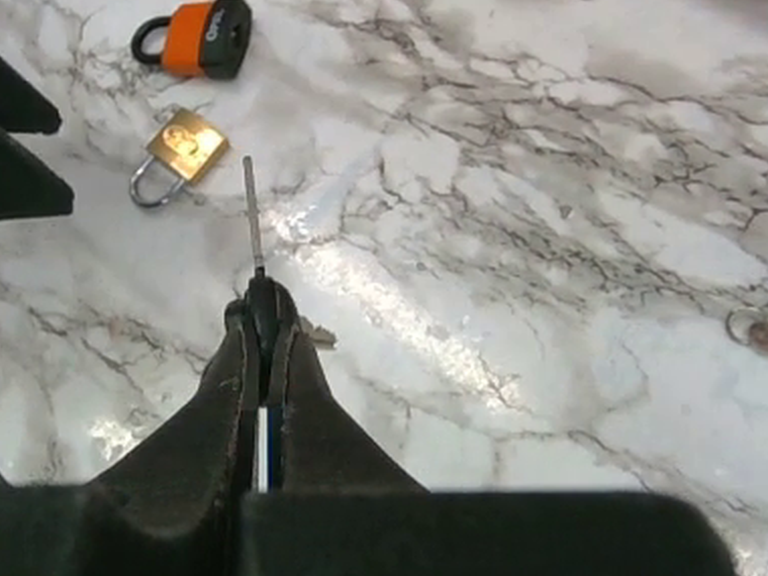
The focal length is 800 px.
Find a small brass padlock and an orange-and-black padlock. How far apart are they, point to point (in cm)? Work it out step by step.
Small brass padlock: pixel (186, 146), depth ≈ 42.6 cm
Orange-and-black padlock: pixel (209, 31), depth ≈ 43.3 cm
Offset in the image plane ≈ 6.5 cm
Depth offset = 43.3 - 42.6 = 0.7 cm
Straight-line distance = sqrt(offset in the image plane^2 + depth offset^2) = sqrt(6.5^2 + 0.7^2) = 6.5 cm
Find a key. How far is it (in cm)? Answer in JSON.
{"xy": [766, 334], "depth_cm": 32.0}
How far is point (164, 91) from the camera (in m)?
0.46
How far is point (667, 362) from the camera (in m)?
0.33
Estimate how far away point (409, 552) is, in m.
0.03
